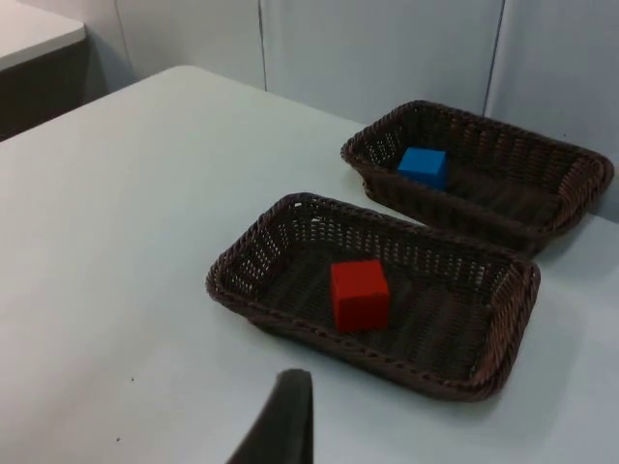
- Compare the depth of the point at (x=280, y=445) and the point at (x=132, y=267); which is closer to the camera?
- The point at (x=280, y=445)
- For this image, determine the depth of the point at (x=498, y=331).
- Roughly 21.5 inches
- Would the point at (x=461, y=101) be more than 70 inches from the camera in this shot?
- No
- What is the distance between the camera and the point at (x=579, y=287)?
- Roughly 25.1 inches
